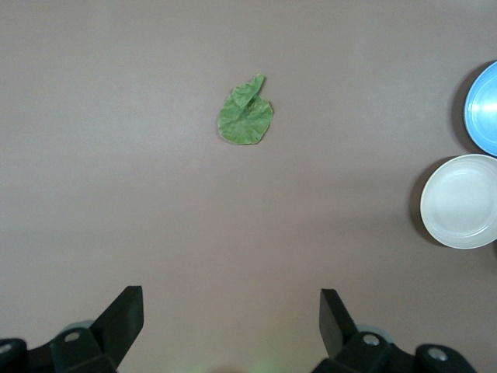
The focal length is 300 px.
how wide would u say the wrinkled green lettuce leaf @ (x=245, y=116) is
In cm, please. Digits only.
9.9

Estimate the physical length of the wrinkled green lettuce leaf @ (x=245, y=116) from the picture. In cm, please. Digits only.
14.6

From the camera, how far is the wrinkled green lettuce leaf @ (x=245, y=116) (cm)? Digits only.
62.3

